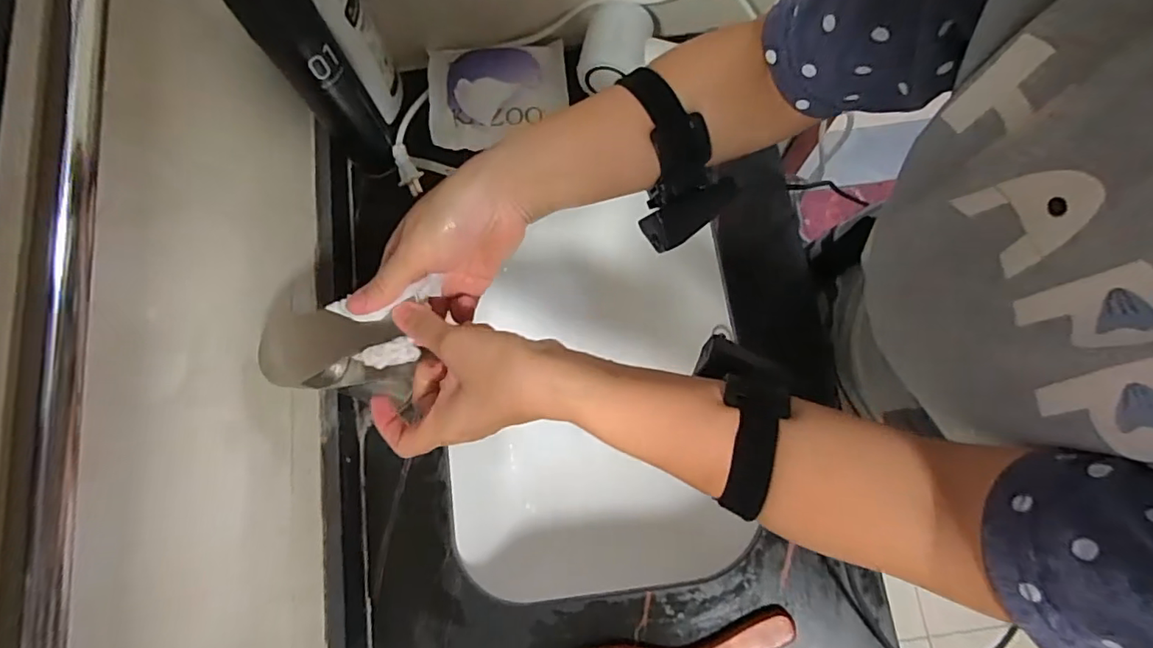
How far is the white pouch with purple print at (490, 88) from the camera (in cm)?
57.8
